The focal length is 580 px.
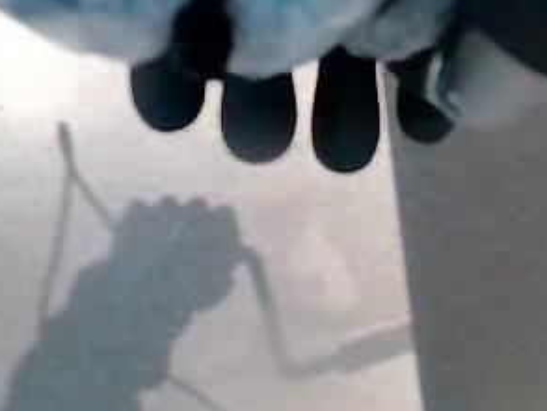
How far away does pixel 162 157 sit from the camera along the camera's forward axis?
43.9cm

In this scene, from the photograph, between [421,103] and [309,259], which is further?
[309,259]

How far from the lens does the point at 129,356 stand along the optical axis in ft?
1.41

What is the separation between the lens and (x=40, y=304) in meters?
0.41

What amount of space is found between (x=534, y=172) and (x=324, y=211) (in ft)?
0.75

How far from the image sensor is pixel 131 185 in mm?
432

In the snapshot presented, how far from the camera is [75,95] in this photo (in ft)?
1.39

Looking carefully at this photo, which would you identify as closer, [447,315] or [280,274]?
[280,274]

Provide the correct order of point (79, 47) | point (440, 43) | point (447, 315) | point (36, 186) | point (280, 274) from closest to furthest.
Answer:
point (79, 47), point (440, 43), point (36, 186), point (280, 274), point (447, 315)

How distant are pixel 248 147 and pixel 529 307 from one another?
1.620ft

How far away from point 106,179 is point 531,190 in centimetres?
38.7

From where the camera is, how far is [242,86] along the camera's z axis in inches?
4.77

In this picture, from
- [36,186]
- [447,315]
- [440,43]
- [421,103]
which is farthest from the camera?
[447,315]

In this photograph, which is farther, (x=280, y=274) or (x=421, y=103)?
(x=280, y=274)

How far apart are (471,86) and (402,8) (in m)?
0.03

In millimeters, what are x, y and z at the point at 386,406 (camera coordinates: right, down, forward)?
(95, 168, 495)

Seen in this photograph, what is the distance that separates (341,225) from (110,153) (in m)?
0.19

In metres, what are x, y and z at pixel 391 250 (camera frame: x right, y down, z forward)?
(0.102, 0.039, 0.498)

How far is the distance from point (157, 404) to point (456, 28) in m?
0.40

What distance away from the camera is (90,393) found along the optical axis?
0.42 meters

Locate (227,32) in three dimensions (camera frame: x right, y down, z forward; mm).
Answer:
(-6, -22, 73)

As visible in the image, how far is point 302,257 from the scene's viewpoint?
1.547 feet

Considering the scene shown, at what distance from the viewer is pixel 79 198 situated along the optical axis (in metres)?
0.42
